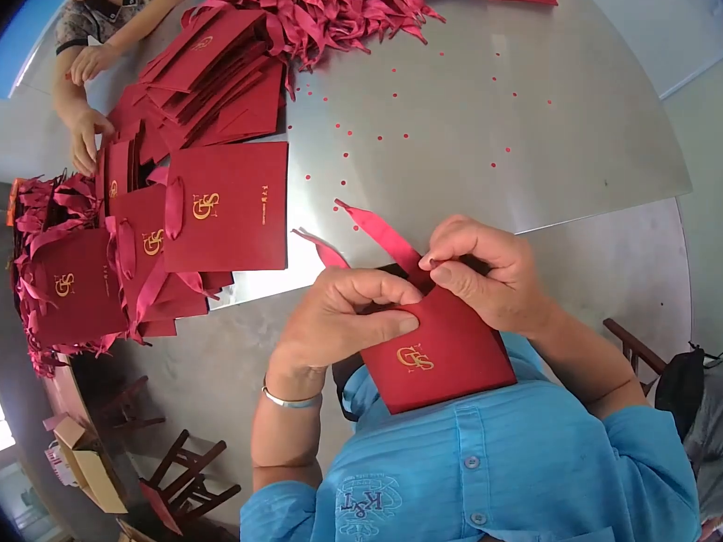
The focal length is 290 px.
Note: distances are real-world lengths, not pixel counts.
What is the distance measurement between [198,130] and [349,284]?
9.73 inches

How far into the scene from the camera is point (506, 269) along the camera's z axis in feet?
0.614

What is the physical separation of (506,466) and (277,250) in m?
0.287

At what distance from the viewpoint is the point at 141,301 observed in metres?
0.252

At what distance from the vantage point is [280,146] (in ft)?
0.945

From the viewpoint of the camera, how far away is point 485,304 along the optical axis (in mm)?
194

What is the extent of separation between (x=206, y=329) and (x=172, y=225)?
3.697ft

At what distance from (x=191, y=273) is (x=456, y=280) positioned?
26.6 cm

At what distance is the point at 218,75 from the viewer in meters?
0.241

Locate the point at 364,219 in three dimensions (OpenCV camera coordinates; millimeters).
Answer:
(3, -49, 272)

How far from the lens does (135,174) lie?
0.298 m

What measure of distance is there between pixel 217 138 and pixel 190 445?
1810 millimetres

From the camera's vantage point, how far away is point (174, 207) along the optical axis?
25.1cm

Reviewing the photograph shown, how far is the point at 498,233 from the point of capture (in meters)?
0.181

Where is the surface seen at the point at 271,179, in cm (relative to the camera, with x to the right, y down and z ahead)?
(-9.6, -9.6, 28.3)

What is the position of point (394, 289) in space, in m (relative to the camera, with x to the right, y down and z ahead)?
(0.024, 0.013, 0.204)

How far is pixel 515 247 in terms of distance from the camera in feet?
0.596
